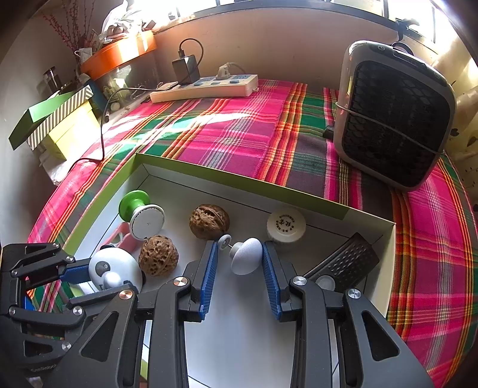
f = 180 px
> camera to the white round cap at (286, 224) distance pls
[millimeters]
119 millimeters
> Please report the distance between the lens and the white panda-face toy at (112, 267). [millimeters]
103 millimeters
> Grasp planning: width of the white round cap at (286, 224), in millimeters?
27 millimeters
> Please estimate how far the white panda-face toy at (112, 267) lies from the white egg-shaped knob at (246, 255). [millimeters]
97 millimeters
